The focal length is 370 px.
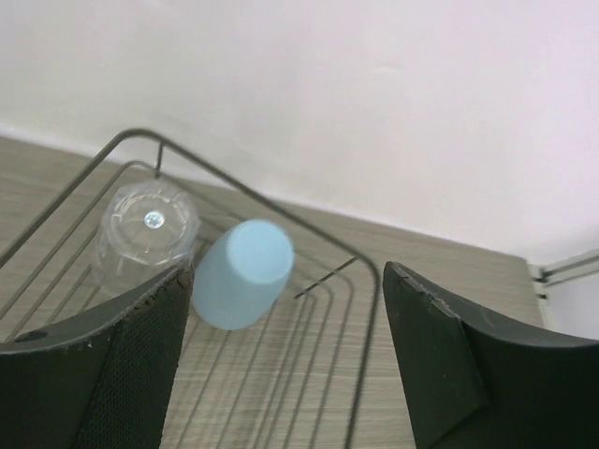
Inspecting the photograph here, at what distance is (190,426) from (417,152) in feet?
1.126

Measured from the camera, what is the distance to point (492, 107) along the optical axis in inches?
13.05

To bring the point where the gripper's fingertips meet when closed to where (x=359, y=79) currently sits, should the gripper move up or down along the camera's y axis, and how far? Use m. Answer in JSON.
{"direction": "up", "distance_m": 0.142}

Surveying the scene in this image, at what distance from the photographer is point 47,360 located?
0.061m

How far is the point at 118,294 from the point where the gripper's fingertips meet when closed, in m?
0.214

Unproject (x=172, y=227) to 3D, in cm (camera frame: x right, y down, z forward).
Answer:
(-9.6, 0.1, 27.4)

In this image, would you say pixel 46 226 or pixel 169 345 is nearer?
pixel 169 345

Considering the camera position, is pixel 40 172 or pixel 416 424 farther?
pixel 40 172

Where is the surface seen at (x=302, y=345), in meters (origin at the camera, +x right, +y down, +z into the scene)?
(0.002, 0.127, 0.391)

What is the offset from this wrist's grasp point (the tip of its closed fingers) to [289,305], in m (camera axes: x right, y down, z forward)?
(-0.009, 0.069, 0.255)

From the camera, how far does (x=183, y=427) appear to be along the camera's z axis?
0.313 m

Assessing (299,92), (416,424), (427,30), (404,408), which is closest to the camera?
(416,424)

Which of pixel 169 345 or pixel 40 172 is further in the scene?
pixel 40 172

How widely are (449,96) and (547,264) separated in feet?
1.580

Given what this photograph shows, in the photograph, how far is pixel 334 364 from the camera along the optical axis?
0.396m

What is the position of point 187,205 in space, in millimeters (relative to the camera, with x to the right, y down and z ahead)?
(-88, -16, 285)

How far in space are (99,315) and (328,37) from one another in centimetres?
25.7

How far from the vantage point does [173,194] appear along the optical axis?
0.283m

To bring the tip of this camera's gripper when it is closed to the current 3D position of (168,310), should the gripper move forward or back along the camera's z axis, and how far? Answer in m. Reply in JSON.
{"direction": "back", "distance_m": 0.029}

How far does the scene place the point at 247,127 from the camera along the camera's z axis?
361mm

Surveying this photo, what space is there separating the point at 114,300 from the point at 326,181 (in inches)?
13.96

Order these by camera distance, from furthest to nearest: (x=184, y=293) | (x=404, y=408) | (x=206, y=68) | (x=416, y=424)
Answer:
1. (x=404, y=408)
2. (x=206, y=68)
3. (x=184, y=293)
4. (x=416, y=424)

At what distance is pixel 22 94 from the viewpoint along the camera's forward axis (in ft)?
1.064

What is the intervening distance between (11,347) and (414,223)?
1.643 feet

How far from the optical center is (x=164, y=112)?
344 mm

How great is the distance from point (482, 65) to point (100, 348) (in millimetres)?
326

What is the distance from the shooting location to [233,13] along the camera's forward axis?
25.9cm
